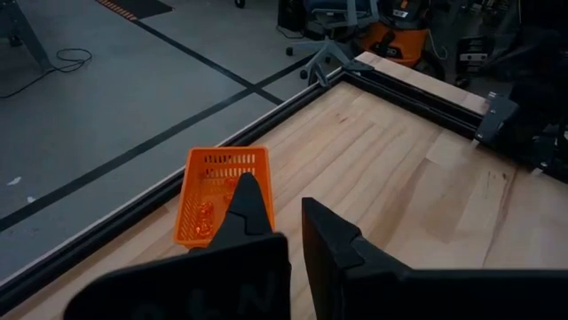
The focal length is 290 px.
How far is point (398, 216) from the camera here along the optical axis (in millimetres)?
432

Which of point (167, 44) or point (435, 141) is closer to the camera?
point (435, 141)

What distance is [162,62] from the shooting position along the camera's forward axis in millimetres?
2402

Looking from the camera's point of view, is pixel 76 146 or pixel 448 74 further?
pixel 448 74

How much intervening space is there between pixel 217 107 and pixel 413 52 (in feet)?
5.448

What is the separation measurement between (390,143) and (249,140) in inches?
10.52

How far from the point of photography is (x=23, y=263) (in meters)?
1.171

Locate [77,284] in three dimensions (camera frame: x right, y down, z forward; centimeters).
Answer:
(-24.4, 14.2, 33.3)

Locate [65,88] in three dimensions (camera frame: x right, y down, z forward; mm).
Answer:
(-1580, -531, 2035)

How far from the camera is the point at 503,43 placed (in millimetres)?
364

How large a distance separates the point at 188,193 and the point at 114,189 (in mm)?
1323

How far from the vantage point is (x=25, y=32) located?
80.72 inches

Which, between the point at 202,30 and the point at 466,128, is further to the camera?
the point at 202,30

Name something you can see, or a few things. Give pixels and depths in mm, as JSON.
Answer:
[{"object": "orange tray", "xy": [222, 192], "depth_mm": 438}]

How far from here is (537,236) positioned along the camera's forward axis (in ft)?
1.393

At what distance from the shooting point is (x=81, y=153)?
1624mm

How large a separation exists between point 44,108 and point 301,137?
2115 mm

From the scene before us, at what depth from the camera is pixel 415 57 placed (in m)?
2.405
